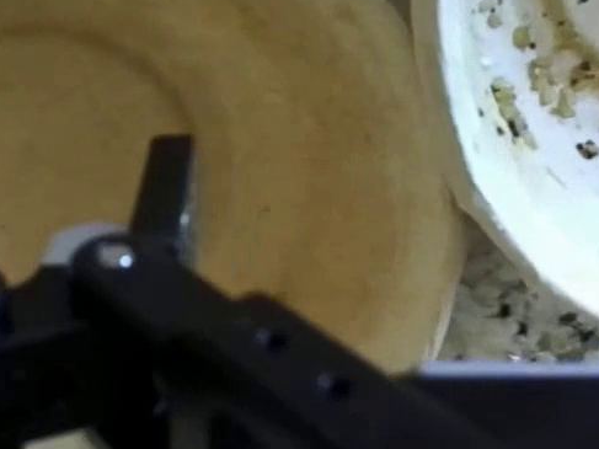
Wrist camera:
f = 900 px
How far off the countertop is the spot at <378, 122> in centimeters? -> 3.0 centimetres
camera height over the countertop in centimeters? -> 24.0 centimetres
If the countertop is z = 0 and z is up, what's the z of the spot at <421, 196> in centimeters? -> 4.6 centimetres
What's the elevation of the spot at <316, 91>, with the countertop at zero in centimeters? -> 1.5 centimetres
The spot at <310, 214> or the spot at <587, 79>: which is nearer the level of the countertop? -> The spot at <587, 79>
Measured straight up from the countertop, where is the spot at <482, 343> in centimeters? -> 0.0 centimetres
